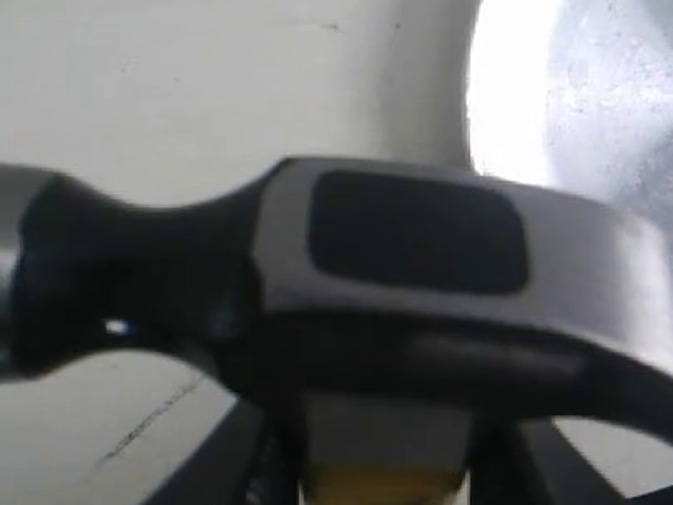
Question: Along the viewing direction, how far away is pixel (x=60, y=243) in mm?
Answer: 81 mm

Question: Can you tell how far pixel (x=653, y=142) is from the camera in mm?
Answer: 293 mm

Question: What's the depth to pixel (x=216, y=266) in mm?
Answer: 79 mm

